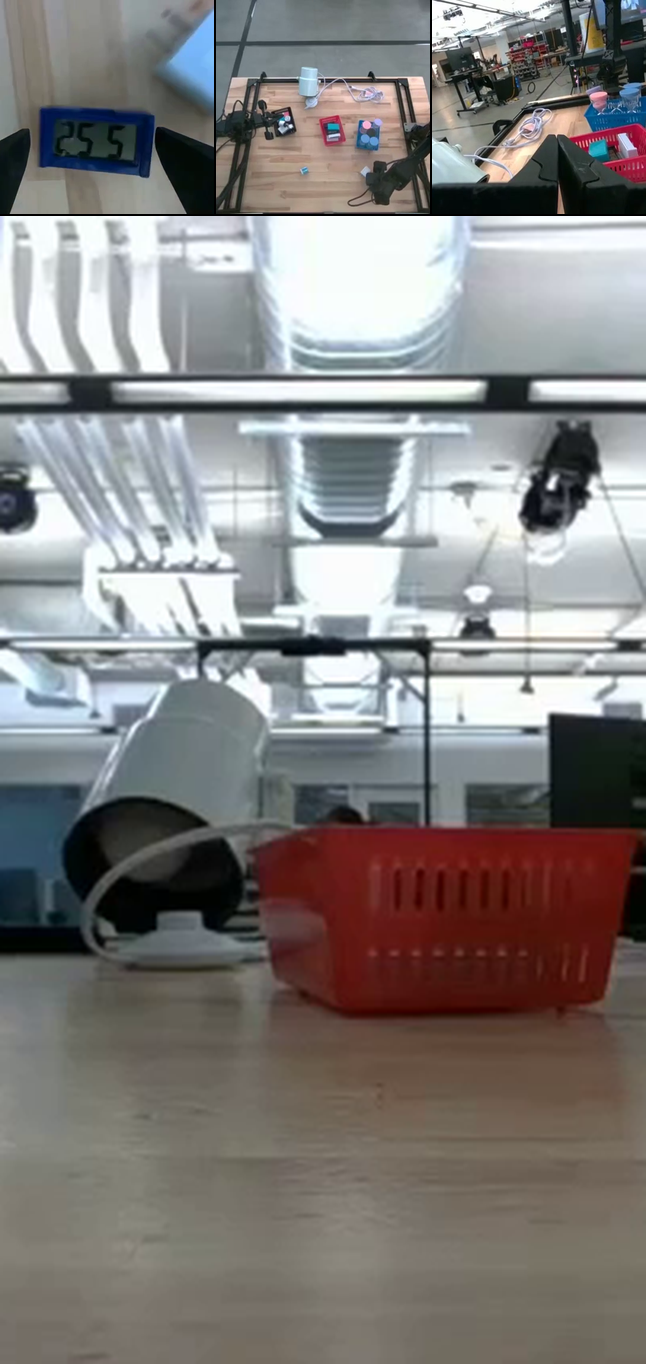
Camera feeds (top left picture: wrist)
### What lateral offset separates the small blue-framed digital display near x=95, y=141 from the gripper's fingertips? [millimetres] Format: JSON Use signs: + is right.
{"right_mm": -1}

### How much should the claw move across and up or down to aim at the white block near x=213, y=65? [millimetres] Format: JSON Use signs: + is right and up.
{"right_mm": 51, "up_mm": 42}

